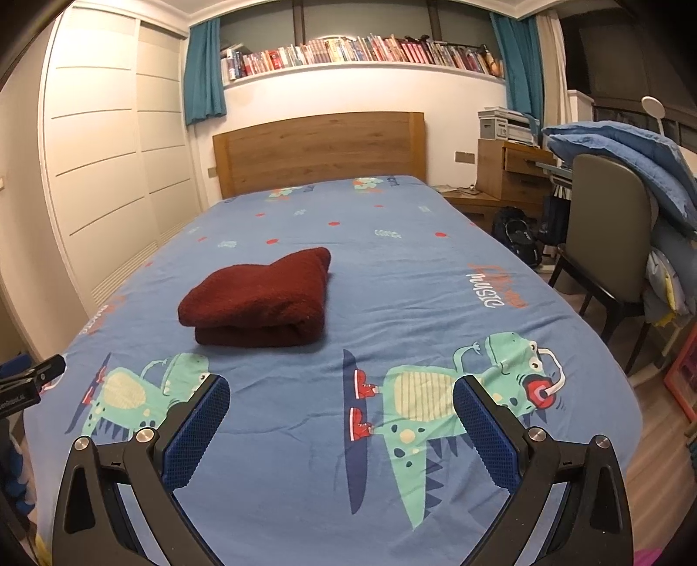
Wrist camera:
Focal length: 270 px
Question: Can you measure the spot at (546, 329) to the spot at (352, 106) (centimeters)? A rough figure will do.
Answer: ~183 centimeters

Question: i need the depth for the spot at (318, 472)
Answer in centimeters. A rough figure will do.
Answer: ~26 centimeters

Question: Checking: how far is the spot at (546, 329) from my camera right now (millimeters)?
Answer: ~401 millimeters

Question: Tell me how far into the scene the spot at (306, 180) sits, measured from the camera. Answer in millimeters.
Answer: ~1797 millimeters

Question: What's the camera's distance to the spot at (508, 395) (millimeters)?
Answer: ~309 millimeters

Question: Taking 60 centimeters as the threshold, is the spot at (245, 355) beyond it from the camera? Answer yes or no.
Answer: No

